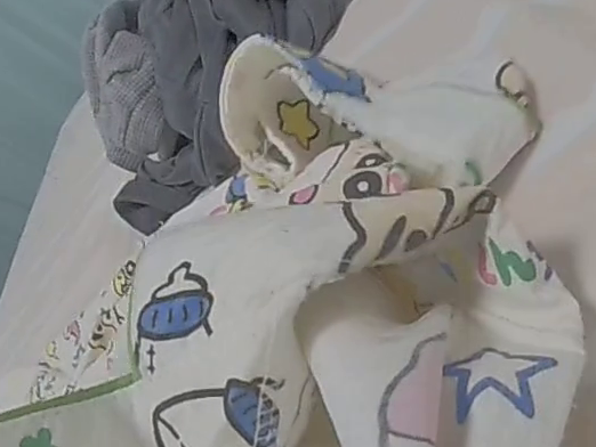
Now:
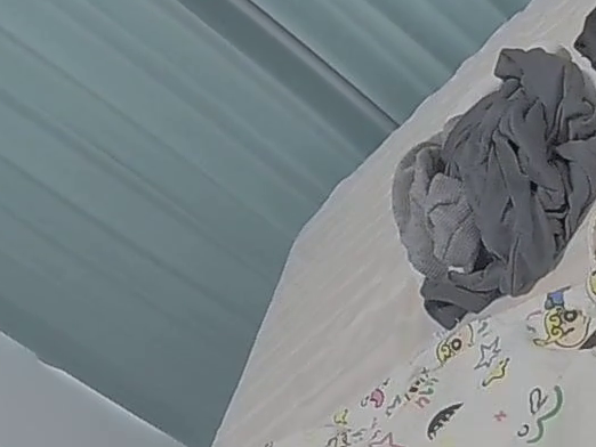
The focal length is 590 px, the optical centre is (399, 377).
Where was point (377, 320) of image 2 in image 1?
[99, 224]
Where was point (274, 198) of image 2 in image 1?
[48, 79]
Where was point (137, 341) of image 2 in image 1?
out of view
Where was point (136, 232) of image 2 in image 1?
out of view
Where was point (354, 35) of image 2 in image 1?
out of view
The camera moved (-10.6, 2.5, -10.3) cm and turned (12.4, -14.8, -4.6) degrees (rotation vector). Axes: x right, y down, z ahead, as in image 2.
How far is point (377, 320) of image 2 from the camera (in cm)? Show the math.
In image 1: (99, 224)
Lens distortion: too large to triangulate
Estimated depth ≈ 68.6 cm
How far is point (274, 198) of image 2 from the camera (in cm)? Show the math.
In image 1: (48, 79)
Lens distortion: too large to triangulate
Estimated depth ≈ 174.9 cm
